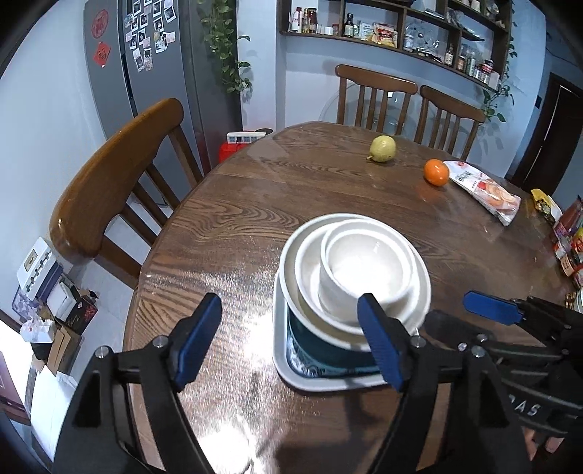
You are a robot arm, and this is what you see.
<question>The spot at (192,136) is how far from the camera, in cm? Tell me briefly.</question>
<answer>95.9cm, roughly.</answer>
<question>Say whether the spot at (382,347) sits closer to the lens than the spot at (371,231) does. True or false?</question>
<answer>true</answer>
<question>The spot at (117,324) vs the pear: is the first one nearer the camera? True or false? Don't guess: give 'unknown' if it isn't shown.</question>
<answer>false</answer>
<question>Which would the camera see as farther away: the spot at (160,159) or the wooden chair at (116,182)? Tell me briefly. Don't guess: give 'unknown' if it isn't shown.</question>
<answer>That's the spot at (160,159).</answer>
